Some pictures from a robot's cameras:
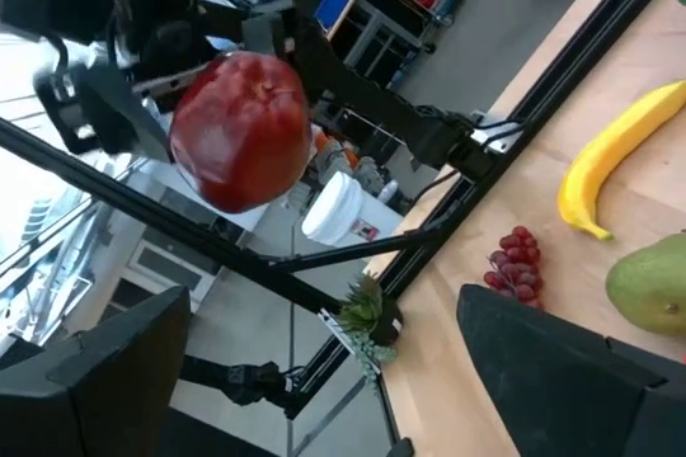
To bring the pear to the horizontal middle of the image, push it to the left.
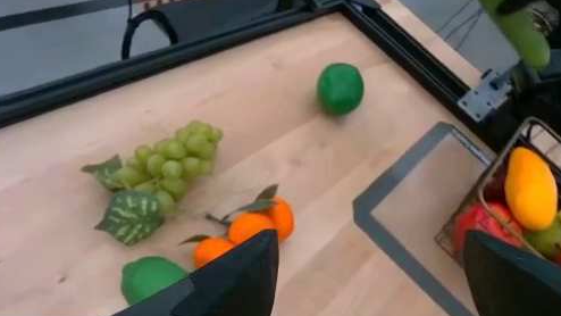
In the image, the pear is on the right.
